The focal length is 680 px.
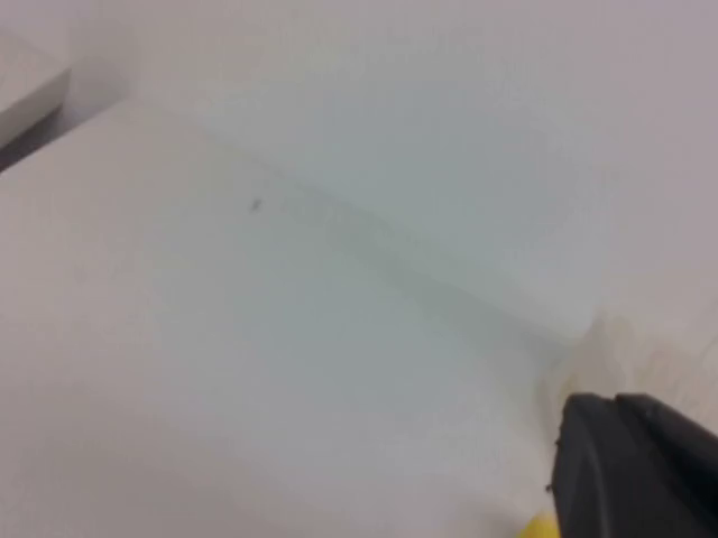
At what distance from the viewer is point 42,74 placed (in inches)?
20.39

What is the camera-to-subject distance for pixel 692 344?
526mm

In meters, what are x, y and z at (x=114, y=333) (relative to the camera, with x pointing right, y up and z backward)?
(-0.127, -0.031, -0.354)

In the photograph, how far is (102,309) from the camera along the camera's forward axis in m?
0.365

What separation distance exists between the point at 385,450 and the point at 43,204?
25.2cm

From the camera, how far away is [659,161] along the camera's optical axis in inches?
18.71

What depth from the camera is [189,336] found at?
1.226ft

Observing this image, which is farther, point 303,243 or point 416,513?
point 303,243

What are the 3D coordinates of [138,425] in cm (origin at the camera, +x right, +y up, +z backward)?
(-10.1, -6.9, -31.1)

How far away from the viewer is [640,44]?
1.456 feet

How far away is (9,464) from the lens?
27.5 centimetres

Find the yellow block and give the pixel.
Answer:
(540,527)

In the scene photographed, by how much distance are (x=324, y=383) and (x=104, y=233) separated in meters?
0.164

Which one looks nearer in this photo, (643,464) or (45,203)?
(643,464)

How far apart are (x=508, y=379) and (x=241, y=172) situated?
0.252 meters

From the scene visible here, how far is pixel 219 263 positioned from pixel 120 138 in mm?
142

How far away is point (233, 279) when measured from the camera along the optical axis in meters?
0.433

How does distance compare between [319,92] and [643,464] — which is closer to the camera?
[643,464]
